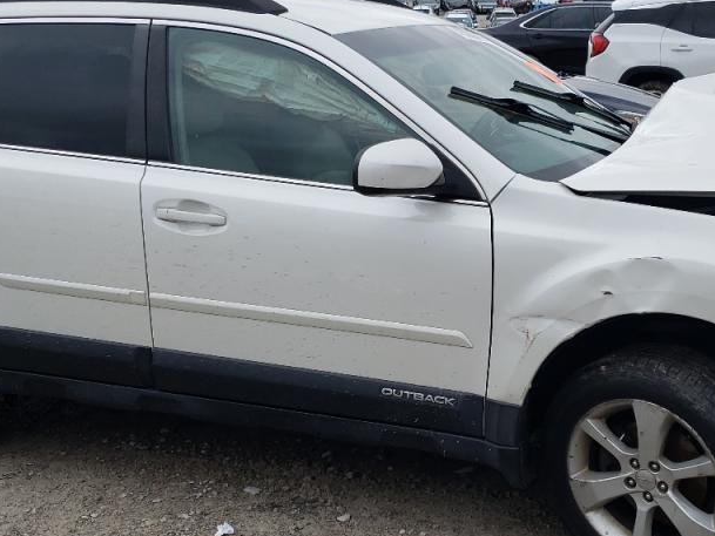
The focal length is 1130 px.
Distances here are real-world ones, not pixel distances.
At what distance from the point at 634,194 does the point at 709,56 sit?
9811 mm

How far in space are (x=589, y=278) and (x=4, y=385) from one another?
2316 millimetres

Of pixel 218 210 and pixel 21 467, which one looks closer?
pixel 218 210

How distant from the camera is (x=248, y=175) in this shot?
3.76 m

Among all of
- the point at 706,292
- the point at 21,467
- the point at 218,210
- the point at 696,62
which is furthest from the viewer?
the point at 696,62

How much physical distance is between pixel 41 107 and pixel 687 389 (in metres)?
2.49

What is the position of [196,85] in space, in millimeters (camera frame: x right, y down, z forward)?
(-549, -627, 3933)

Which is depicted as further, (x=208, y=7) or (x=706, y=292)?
(x=208, y=7)

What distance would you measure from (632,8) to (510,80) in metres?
9.54

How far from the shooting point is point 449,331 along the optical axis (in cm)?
348

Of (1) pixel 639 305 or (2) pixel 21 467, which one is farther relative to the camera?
(2) pixel 21 467

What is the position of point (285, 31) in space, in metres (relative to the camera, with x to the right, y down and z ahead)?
(-0.24, -0.80, 3.84)

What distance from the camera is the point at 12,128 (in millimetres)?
4202

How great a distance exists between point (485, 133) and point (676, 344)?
953 mm

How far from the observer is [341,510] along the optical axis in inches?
160

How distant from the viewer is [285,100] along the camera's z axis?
3794 mm

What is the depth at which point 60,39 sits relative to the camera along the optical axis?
4.19 metres

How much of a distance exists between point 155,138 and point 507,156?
47.7 inches

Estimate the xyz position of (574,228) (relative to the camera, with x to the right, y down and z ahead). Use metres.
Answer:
(0.65, -0.12, 3.32)

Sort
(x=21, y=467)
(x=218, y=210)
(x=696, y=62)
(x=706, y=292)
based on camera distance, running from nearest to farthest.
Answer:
(x=706, y=292) < (x=218, y=210) < (x=21, y=467) < (x=696, y=62)

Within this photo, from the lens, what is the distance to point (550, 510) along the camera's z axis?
4.00m

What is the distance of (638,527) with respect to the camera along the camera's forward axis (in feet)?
11.1

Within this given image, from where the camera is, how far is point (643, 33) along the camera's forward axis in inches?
504
